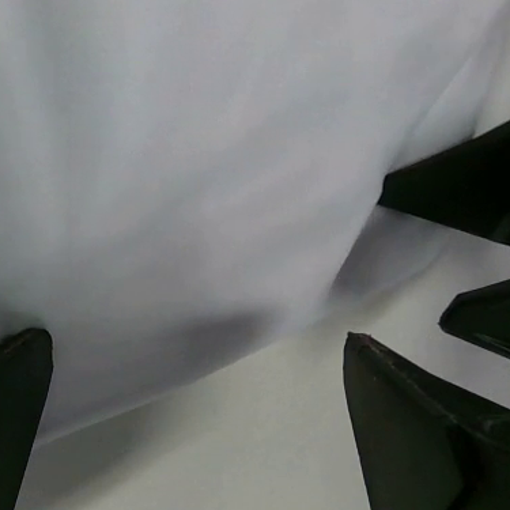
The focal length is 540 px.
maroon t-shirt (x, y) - maroon t-shirt not found
white t-shirt position in the image - (x=140, y=142)
